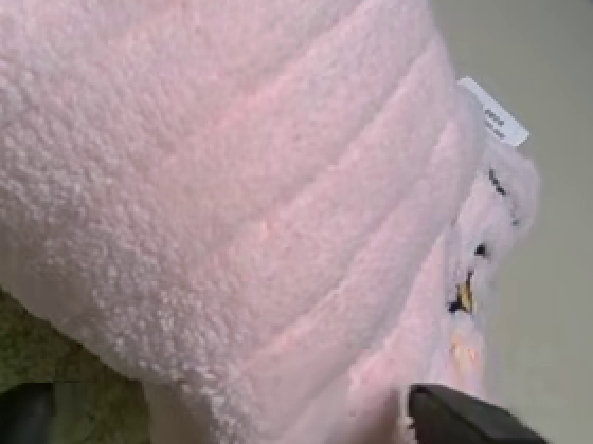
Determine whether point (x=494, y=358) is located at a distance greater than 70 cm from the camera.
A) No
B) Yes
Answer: A
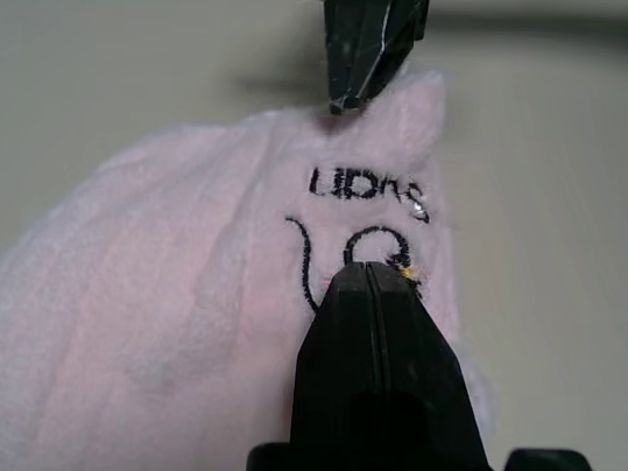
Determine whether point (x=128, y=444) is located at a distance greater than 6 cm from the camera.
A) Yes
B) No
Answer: A
